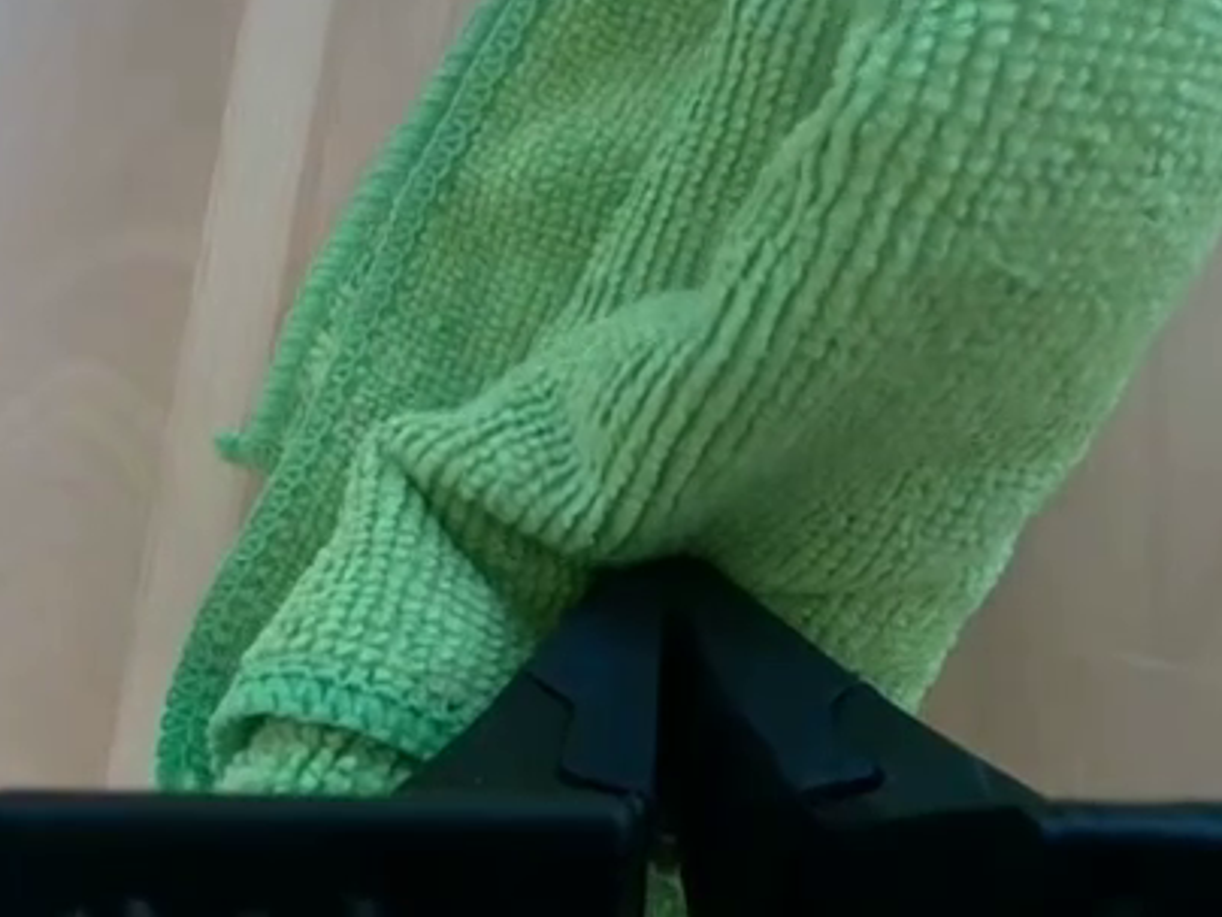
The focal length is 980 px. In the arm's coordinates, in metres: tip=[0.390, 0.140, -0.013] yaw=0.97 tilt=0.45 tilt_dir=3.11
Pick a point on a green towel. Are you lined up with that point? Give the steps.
Green towel: pixel (863, 276)
Where the gripper would land: (658, 606)
Offset right in the picture ≈ 0.022 m
Offset up in the picture ≈ 0.031 m
Picture right, in the arm's axes = (cos(yaw), sin(yaw)) = (cos(0.97), sin(0.97)) = (0.565, 0.825)
Picture up, in the arm's axes = (-sin(yaw), cos(yaw)) = (-0.825, 0.565)
Move = offset right × picture right + offset up × picture up = 0.022 × (0.565, 0.825) + 0.031 × (-0.825, 0.565) = (-0.013, 0.036) m
New position = tip + move = (0.390, 0.140) + (-0.013, 0.036) = (0.377, 0.176) m
Distance to move = √((-0.013)² + 0.036²) = 0.038 m
Lined up (within 0.02 m)? 0.038 ≥ 0.02, so no
